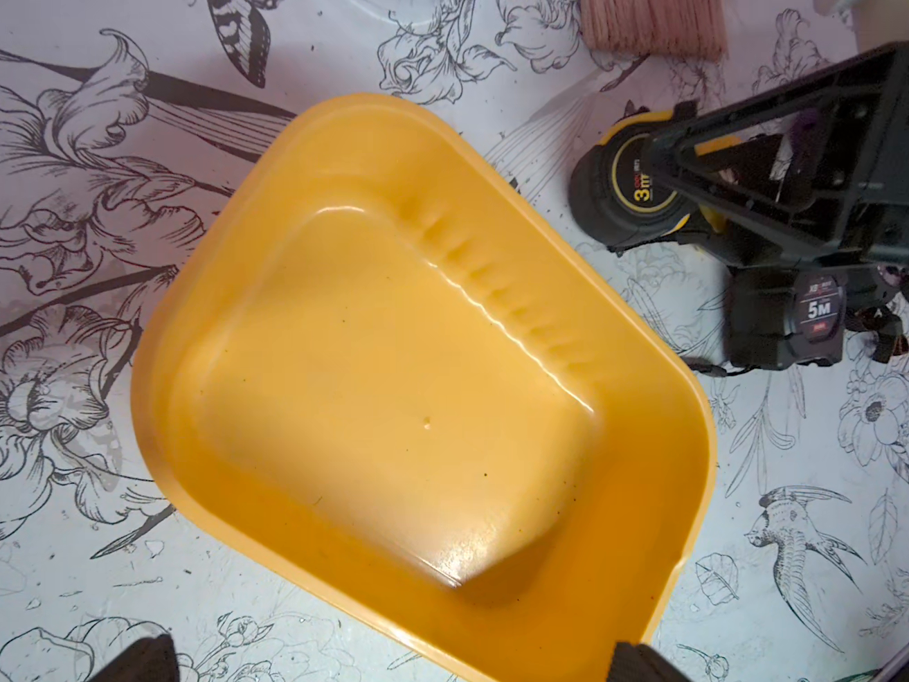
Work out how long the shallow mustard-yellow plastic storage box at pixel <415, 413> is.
About 24.3 centimeters.
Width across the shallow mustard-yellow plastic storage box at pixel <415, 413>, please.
About 16.1 centimeters.
